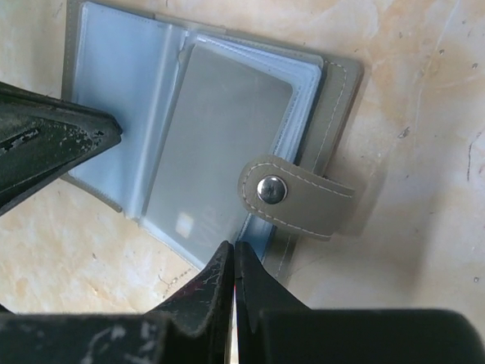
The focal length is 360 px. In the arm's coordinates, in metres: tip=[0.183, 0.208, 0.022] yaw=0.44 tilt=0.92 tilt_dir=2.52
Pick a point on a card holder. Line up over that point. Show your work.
Card holder: pixel (215, 101)
Where the gripper would land: (251, 242)
Gap right in the image ~ -0.016 m
Gap up in the image ~ 0.063 m
Image right, in the arm's axes = (cos(yaw), sin(yaw)) = (cos(0.44), sin(0.44)) = (0.905, 0.426)
Image up, in the arm's axes = (-sin(yaw), cos(yaw)) = (-0.426, 0.905)
Move = gap right * image right + gap up * image up = -0.016 * (0.905, 0.426) + 0.063 * (-0.426, 0.905) = (-0.041, 0.050) m
New position = tip + move = (0.183, 0.208) + (-0.041, 0.050) = (0.142, 0.258) m
Distance to move = sqrt((-0.041)**2 + 0.050**2) = 0.065 m
Already lined up (within 0.02 m)? 0.065 >= 0.02, so no
